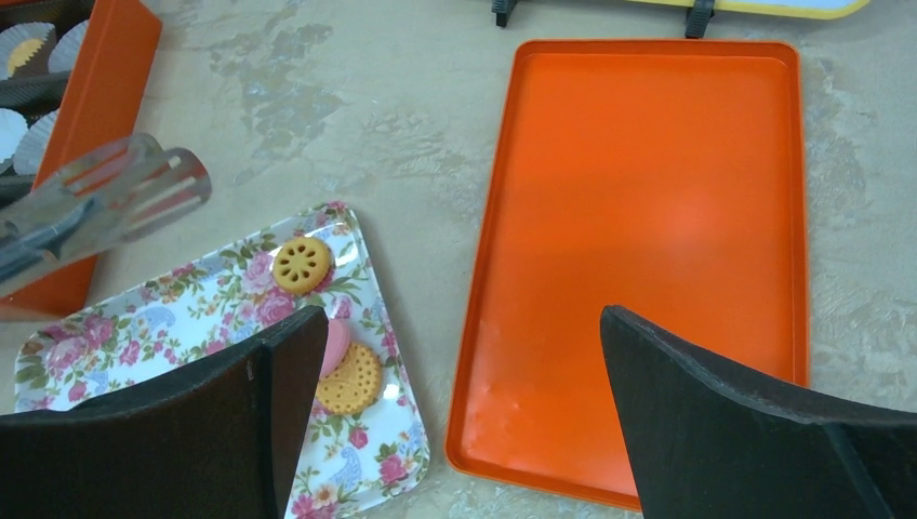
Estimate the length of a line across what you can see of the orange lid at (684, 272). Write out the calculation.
Actual size ≈ 20.6 cm
Endpoints: (478, 242), (809, 291)
Apparent size = sqrt((809 - 478)^2 + (291 - 242)^2) = 335 px
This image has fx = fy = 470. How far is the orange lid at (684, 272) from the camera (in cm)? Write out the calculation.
Distance from the camera = focal length * actual size / apparent size = 470 * 20.6 / 335 = 28.9 cm
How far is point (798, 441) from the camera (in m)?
0.06
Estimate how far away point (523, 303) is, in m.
0.32
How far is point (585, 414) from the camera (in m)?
0.29
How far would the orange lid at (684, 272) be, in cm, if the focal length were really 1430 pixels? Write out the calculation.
Distance from the camera = focal length * actual size / apparent size = 1430 * 20.6 / 335 = 87.9 cm
